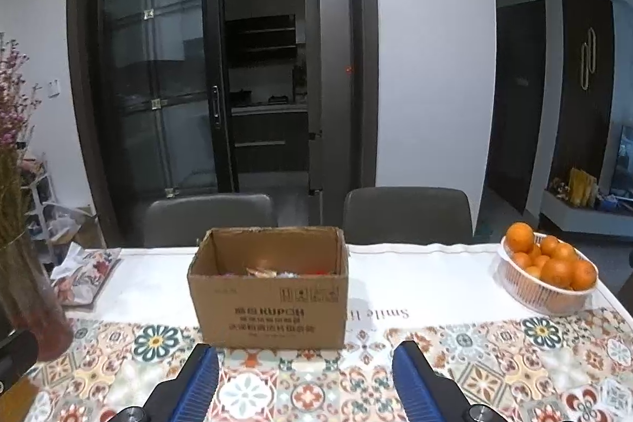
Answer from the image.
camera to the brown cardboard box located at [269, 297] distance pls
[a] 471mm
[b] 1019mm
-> [a]
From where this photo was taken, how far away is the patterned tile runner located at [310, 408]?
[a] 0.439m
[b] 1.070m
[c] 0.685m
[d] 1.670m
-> [a]
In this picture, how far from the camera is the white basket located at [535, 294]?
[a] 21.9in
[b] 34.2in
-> [a]
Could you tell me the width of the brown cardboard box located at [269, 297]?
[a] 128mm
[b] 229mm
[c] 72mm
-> [b]
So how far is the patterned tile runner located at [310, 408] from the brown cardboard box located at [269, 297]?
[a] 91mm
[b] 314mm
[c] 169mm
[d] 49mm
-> [c]
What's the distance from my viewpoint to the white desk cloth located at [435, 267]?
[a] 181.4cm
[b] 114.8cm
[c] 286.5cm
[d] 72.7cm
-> [d]
